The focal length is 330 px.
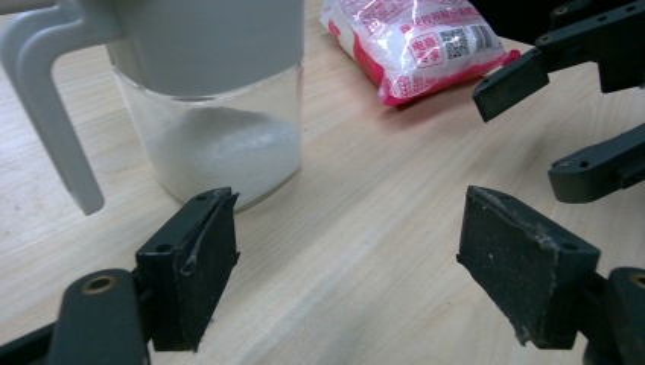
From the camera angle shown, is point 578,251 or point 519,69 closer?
point 578,251

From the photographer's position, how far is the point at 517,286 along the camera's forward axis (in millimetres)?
73

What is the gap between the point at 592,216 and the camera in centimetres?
18.5

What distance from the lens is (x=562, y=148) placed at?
0.767 feet

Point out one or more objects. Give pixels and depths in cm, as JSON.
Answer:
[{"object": "jar", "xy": [216, 98], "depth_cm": 12.2}]

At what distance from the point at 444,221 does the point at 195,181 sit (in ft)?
0.41

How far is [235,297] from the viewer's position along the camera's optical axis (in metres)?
0.13

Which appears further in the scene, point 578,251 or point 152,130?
point 152,130

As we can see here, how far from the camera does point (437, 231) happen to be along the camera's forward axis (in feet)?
0.55

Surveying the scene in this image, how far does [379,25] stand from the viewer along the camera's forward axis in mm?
258

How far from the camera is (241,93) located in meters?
0.13

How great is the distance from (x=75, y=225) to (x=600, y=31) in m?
0.27

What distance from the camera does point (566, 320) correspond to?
0.07 meters

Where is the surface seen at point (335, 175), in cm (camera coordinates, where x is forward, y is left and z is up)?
(19.4, -0.8, 0.4)

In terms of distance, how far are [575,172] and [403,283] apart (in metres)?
0.08

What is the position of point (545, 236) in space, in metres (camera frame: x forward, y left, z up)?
(0.066, -0.046, -0.011)

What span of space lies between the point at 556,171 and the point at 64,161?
0.19m

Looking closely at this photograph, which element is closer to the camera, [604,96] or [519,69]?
[519,69]
